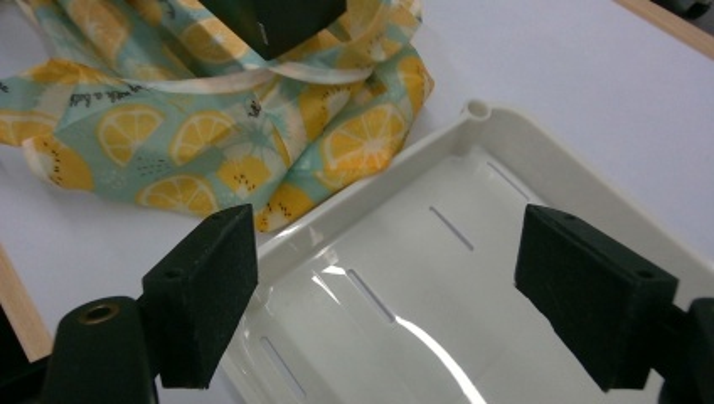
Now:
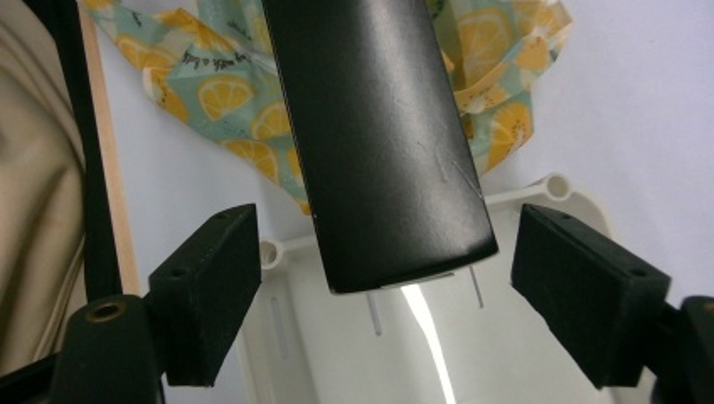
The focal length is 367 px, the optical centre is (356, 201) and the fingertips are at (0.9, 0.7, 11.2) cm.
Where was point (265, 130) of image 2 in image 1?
[186, 150]
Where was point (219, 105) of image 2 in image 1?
[127, 139]
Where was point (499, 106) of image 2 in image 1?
[396, 58]
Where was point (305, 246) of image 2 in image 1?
[276, 249]
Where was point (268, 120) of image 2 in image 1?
[186, 138]
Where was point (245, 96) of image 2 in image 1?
[153, 122]
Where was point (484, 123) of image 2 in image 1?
[391, 76]
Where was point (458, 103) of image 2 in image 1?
[361, 50]
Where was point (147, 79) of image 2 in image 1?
[30, 152]
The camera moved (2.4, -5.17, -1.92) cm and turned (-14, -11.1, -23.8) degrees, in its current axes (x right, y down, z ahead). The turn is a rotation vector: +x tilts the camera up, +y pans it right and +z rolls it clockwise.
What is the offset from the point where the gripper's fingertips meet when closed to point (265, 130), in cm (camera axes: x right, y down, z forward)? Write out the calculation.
Same point in image 1: (186, 150)
Lens distortion: small
With the camera's turn undone = (186, 150) rotated by (14, 11.1, 23.8) degrees = (308, 9)
Shift in y = 9 - 130 = -121 px
Pixels from centre = 9 - 201 = -192 px
Depth = (focal length * move down - pixels from centre * move ahead) / shift = (367 * (-5.17) - (-192) * (-1.92)) / (-121) = (-1897.39 - 368.64) / (-121) = -2266.03 / (-121) = 18.7 cm
Right of the camera = (x - centre x) * depth / focal length = (265 - 356) * 18.7 / 367 = -4.6 cm
Down from the camera = (y - centre y) * depth / focal length = (130 - 201) * 18.7 / 367 = -3.6 cm
From the fingertips = (right, down, depth) - fingertips = (-4.6, -3.6, 18.7) - (0.9, 0.7, 11.2) = (-5.5, -4.3, 7.5) cm
If I closed now, would that point be between the fingertips? no
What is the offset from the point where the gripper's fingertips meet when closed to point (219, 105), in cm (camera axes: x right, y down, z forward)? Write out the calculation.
Same point in image 1: (127, 139)
Lens distortion: small
With the camera's turn undone = (127, 139) rotated by (14, 11.1, 23.8) degrees = (259, -23)
Shift in y = -23 - 105 = -128 px
Pixels from centre = -23 - 201 = -224 px
Depth = (focal length * move down - pixels from centre * move ahead) / shift = (367 * (-5.17) - (-224) * (-1.92)) / (-128) = (-1897.39 - 430.08) / (-128) = -2327.47 / (-128) = 18.2 cm
Right of the camera = (x - centre x) * depth / focal length = (219 - 356) * 18.2 / 367 = -6.8 cm
Down from the camera = (y - centre y) * depth / focal length = (105 - 201) * 18.2 / 367 = -4.8 cm
From the fingertips = (right, down, depth) - fingertips = (-6.8, -4.8, 18.2) - (0.9, 0.7, 11.2) = (-7.7, -5.5, 7.0) cm
If I closed now, would that point be between the fingertips? no
